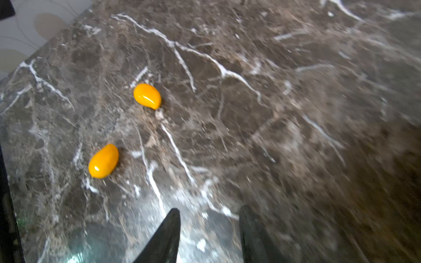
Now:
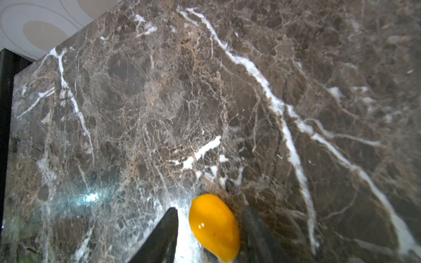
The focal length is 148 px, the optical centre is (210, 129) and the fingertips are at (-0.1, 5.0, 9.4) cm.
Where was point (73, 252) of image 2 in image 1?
[71, 160]
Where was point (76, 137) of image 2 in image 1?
[57, 103]
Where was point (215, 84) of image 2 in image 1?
[140, 45]
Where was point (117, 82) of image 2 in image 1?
[81, 64]
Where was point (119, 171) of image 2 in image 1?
[93, 106]
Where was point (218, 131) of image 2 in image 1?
[145, 64]
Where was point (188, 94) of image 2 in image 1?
[126, 54]
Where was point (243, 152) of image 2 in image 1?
[159, 68]
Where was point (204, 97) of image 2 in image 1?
[136, 52]
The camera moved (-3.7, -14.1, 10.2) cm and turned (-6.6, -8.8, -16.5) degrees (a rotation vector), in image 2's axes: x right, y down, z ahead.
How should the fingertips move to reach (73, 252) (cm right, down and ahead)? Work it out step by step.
In image 1: (71, 160)
Lens distortion: small
Without the rotation = (71, 160) rotated by (6.6, 8.8, 16.5) degrees = (108, 108)
Shift in y = 108 - 252 = -144 px
Pixels from centre = 108 - 129 = -21 px
Depth = (focal length * move down - pixels from centre * move ahead) / shift = (148 * (-14.1) - (-21) * 10.2) / (-144) = (-2086.8 - (-214.2)) / (-144) = -1872.6 / (-144) = 13.0 cm
Right of the camera ~ -12.1 cm
Down from the camera ~ 10.1 cm
Offset = (right, down, depth) - fingertips = (-12.1, 10.1, 13.0) - (-0.1, 5.0, 9.4) = (-12.0, 5.1, 3.6) cm
Between the fingers? no
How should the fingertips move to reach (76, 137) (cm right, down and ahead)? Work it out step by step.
In image 1: (57, 103)
Lens distortion: small
Without the rotation = (57, 103) rotated by (6.6, 8.8, 16.5) degrees = (107, 54)
Shift in y = 54 - 137 = -83 px
Pixels from centre = 54 - 129 = -75 px
Depth = (focal length * move down - pixels from centre * move ahead) / shift = (148 * (-14.1) - (-75) * 10.2) / (-83) = (-2086.8 - (-765)) / (-83) = -1321.8 / (-83) = 15.9 cm
Right of the camera = (x - centre x) * depth / focal length = (76 - 210) * 15.9 / 148 = -14.4 cm
Down from the camera = (y - centre y) * depth / focal length = (137 - 129) * 15.9 / 148 = 0.9 cm
Offset = (right, down, depth) - fingertips = (-14.4, 0.9, 15.9) - (-0.1, 5.0, 9.4) = (-14.3, -4.1, 6.5) cm
Between the fingers? no
